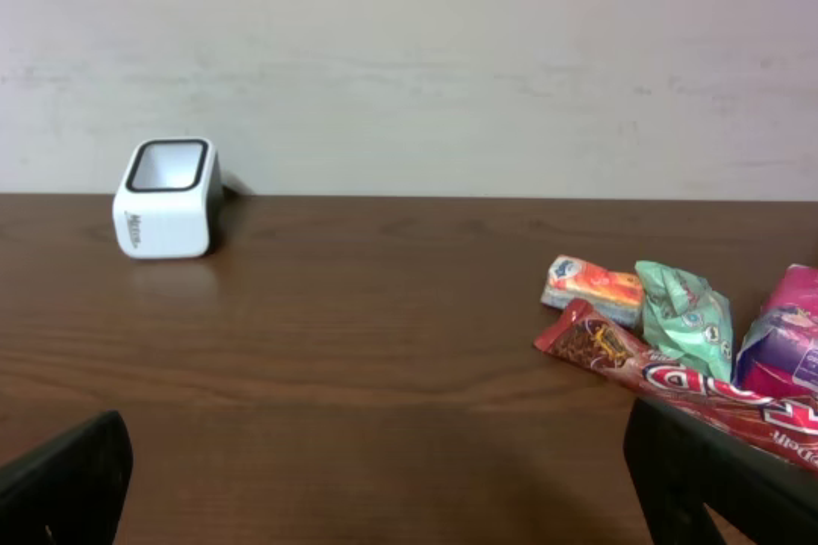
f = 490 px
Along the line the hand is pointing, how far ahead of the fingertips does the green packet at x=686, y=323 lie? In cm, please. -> 22 centimeters
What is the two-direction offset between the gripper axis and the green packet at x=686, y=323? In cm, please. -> 22 centimeters to the right and 10 centimeters down
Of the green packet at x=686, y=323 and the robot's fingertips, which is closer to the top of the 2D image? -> the green packet at x=686, y=323
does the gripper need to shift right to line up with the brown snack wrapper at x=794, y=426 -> yes
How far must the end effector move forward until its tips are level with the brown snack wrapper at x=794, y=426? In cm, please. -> 13 centimeters
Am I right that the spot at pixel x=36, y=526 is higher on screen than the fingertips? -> no
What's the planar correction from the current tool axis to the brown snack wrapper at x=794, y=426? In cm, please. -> 23 centimeters to the right and 11 centimeters down
